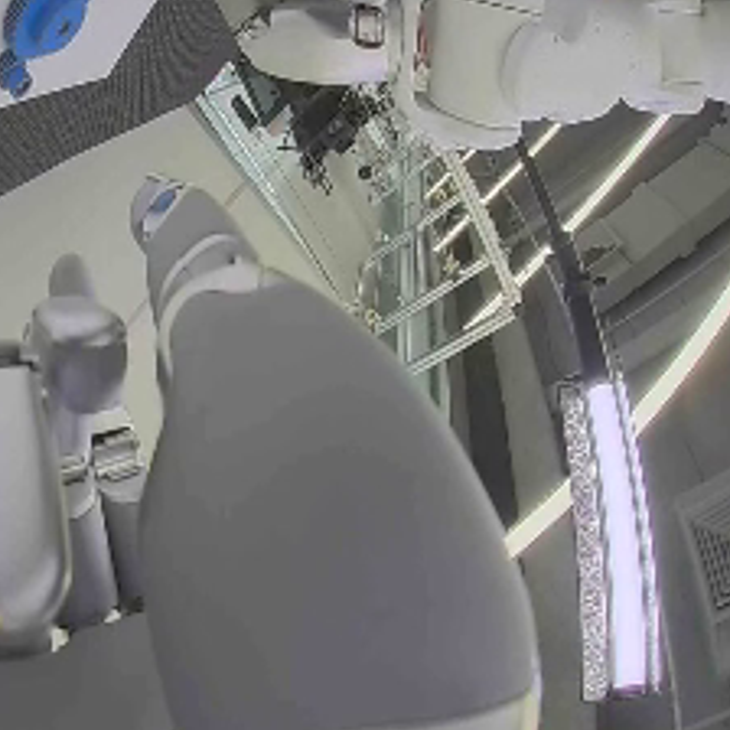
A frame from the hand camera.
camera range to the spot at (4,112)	23.2cm
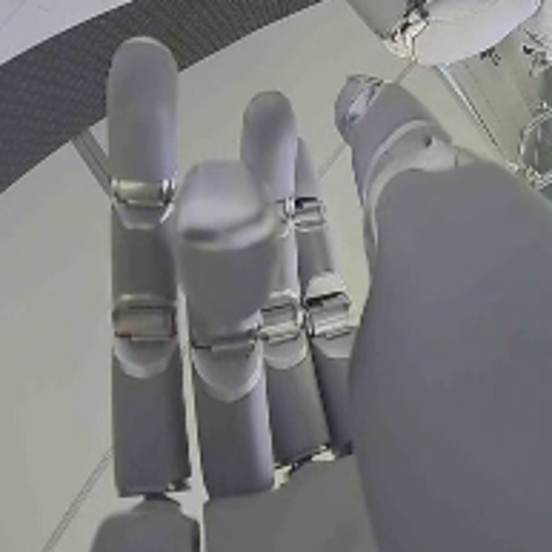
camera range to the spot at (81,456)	116.5cm
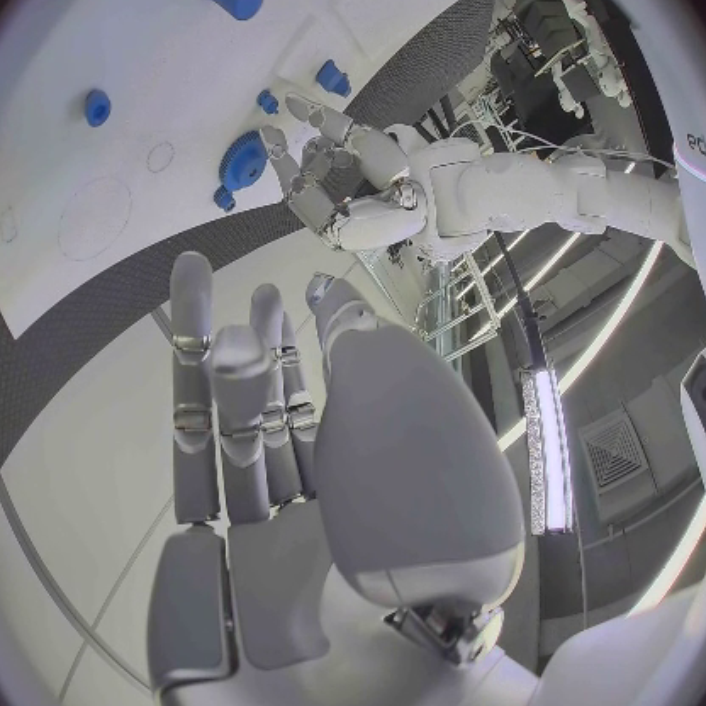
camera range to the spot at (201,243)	27.6cm
